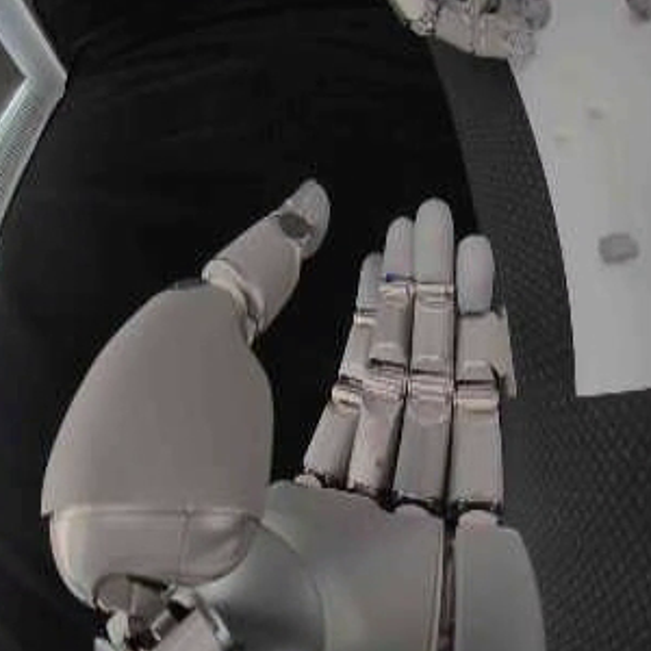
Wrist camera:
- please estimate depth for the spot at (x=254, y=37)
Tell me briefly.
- 113.4cm, roughly.
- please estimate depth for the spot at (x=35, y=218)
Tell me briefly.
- 83.8cm, roughly.
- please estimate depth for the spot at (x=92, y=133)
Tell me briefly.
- 99.7cm, roughly.
